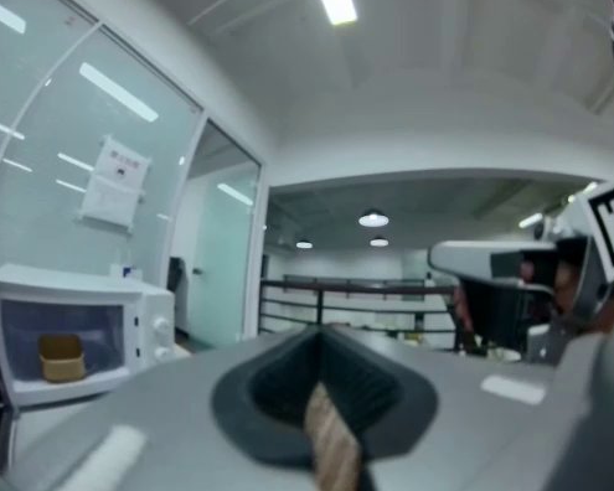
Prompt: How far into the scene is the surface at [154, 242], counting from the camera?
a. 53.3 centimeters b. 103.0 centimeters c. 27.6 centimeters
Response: b.

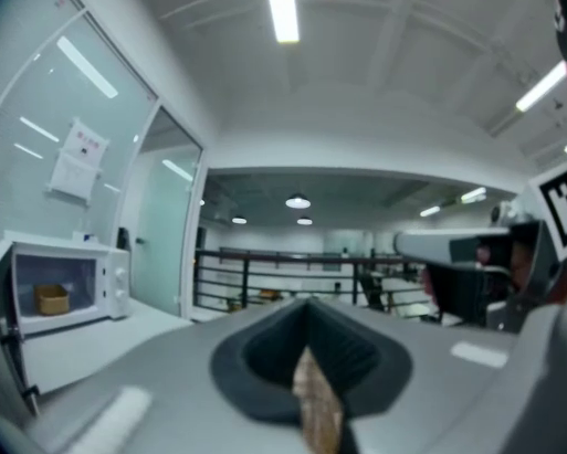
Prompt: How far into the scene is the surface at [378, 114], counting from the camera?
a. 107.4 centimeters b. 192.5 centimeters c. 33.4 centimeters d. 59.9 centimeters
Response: b.

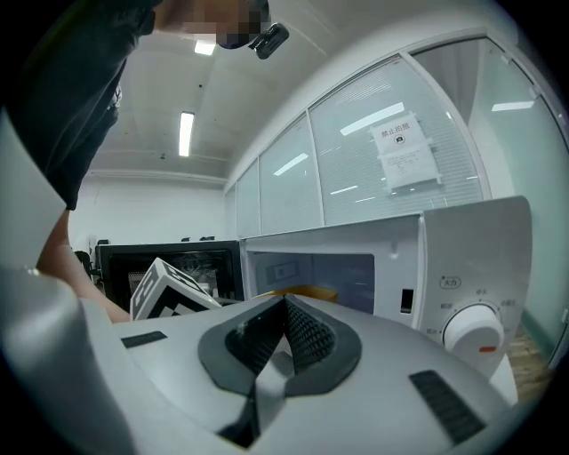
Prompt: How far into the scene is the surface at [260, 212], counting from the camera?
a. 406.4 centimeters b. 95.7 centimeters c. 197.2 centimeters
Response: c.

